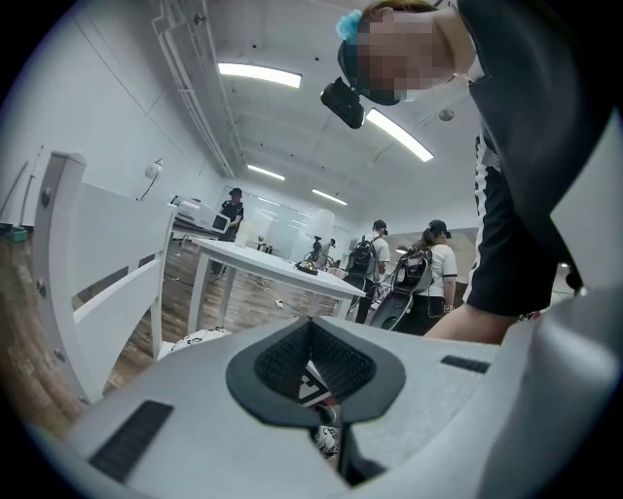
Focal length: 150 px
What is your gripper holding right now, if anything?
Nothing that you can see.
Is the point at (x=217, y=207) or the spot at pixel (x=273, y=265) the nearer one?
The spot at pixel (x=273, y=265) is the nearer one.
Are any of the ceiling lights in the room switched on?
Yes, the long ceiling lights are glowing.
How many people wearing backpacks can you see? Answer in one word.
Two
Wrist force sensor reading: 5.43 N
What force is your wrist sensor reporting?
5.43 N
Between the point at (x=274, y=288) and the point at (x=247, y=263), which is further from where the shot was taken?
The point at (x=274, y=288) is more distant.
